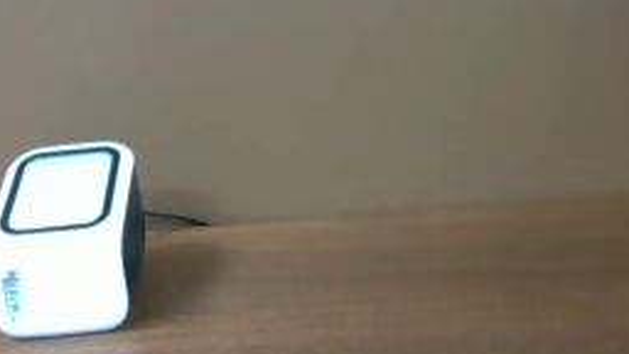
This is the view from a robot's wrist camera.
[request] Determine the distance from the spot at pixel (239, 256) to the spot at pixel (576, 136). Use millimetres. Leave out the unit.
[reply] 269
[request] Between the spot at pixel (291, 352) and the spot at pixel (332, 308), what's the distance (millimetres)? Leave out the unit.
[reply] 54
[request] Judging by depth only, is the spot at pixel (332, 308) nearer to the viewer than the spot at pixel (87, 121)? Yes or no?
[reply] yes
